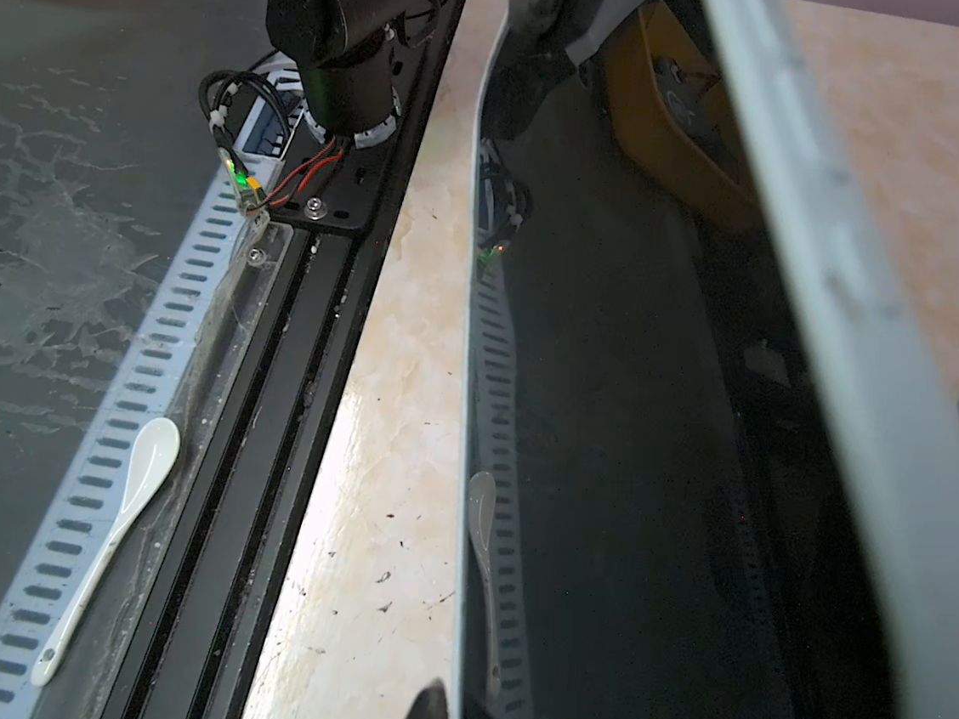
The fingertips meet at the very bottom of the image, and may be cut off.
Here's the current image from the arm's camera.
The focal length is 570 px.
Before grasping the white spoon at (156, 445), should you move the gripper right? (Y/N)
N
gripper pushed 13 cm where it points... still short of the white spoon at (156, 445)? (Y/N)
Y
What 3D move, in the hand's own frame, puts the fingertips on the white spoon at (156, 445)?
left by 18.6 cm / down by 8.0 cm / forward by 20.5 cm
